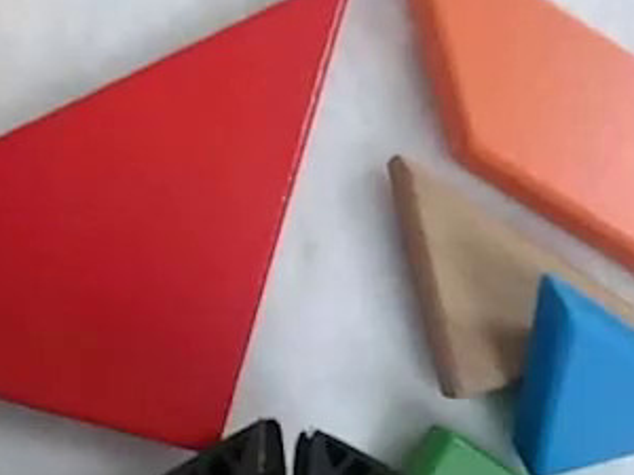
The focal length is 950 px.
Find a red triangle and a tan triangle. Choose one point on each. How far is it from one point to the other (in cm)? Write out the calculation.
Red triangle: at (72, 269), depth ~ 11.6 cm
Tan triangle: at (476, 269), depth ~ 12.9 cm
Difference across the image ~ 5.1 cm
Depth difference = 12.9 - 11.6 = 1.3 cm
Distance = sqrt(difference across the image**2 + depth difference**2) = sqrt(5.1**2 + 1.3**2) = 5.3 cm
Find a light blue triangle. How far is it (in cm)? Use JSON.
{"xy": [609, 395], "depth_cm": 12.3}
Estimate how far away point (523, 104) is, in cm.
12.7
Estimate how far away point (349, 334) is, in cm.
13.2
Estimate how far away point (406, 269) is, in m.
0.133
